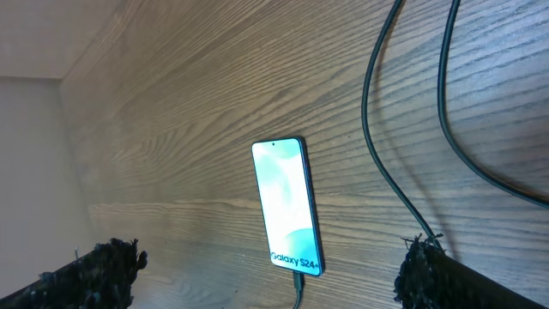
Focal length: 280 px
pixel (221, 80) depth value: 36.8 cm
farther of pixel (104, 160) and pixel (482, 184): pixel (104, 160)
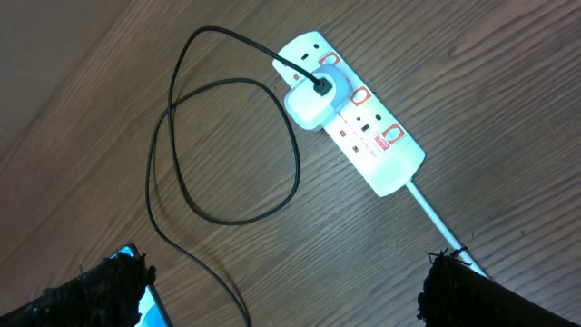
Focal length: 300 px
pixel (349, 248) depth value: 34.8 cm
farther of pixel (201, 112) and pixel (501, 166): pixel (201, 112)
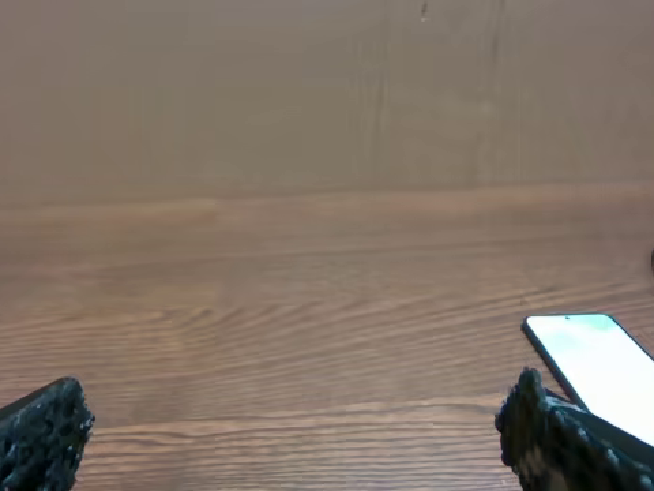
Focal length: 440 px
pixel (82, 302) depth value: 39.9 cm
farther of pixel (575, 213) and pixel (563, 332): pixel (575, 213)
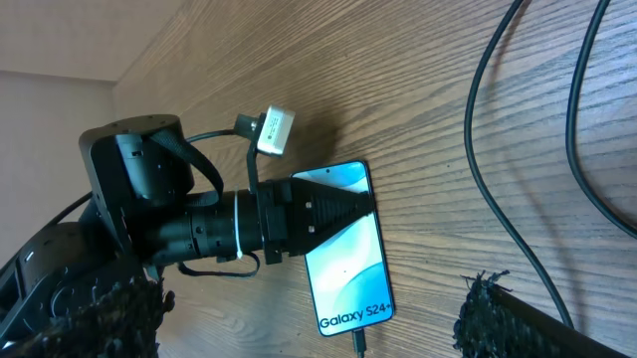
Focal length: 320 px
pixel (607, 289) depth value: 20.1 cm
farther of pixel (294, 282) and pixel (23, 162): pixel (23, 162)
